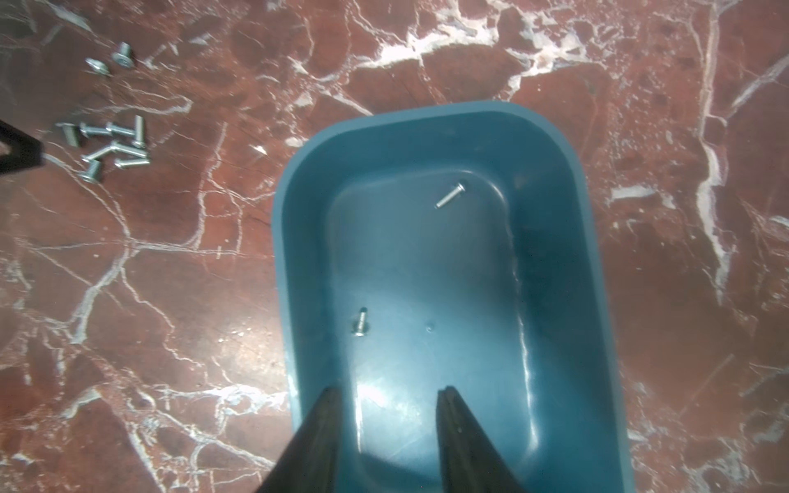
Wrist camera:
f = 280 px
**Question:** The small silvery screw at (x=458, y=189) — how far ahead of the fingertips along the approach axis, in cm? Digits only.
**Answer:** 14.0

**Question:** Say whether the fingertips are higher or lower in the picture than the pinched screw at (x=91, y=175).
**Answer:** lower

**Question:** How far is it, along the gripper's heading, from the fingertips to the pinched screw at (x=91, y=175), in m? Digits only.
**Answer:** 0.142

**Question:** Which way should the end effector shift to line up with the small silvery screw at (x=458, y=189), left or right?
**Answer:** right

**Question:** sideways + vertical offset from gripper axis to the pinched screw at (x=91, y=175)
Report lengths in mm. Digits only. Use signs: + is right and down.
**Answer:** (-224, -37)

